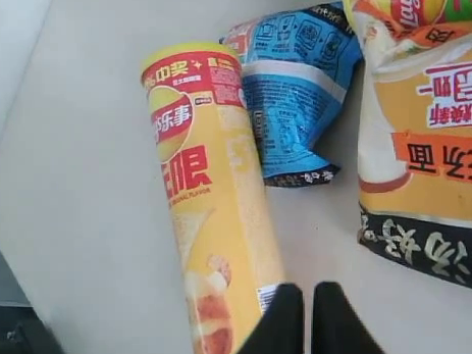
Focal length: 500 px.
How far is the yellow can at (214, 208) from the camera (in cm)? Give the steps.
True size ~ 5.9 cm
Edge pixels: (172, 217), (265, 199)
Size in the image = sqrt((265 - 172)**2 + (217 - 199)**2) = 95 px
Depth = focal length * true size / size in the image = 500 * 5.9 / 95 = 31.1 cm
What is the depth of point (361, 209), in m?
0.28
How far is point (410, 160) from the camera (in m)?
0.24
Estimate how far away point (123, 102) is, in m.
0.60
